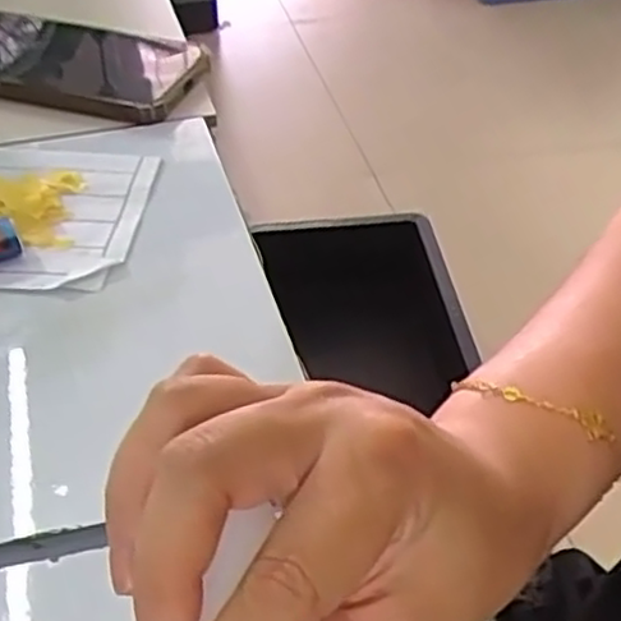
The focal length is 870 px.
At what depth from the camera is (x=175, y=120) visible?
458 millimetres

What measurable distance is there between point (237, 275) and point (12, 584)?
0.159m

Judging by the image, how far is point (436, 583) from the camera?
0.643 ft

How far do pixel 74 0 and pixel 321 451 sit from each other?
69.7 cm

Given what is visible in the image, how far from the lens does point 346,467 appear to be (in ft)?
0.587

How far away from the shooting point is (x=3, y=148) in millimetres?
440

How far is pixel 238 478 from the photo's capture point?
0.572 ft

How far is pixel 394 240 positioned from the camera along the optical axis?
1345 mm

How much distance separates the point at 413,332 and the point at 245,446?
4.234ft

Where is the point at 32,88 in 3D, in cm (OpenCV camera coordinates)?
(-15.4, -12.2, 47.4)

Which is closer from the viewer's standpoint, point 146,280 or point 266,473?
point 266,473

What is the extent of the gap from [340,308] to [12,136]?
97.6cm

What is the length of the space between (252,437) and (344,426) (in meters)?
0.021

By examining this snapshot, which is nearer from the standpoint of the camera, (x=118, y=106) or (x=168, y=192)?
(x=168, y=192)

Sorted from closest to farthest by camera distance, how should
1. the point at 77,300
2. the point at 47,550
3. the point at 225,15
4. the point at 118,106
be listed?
the point at 47,550, the point at 77,300, the point at 118,106, the point at 225,15

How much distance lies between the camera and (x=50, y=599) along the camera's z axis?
24.9 centimetres

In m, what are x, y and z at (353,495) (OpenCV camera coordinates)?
(0.009, 0.037, 0.176)

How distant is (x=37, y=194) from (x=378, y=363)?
111.1 cm

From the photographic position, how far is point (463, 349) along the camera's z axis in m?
1.514

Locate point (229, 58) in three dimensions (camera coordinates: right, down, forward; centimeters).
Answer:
(-24.2, -75.3, 257.9)

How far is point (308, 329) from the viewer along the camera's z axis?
1.417m

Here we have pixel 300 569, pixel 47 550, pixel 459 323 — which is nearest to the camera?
pixel 300 569

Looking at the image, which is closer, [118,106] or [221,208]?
[221,208]
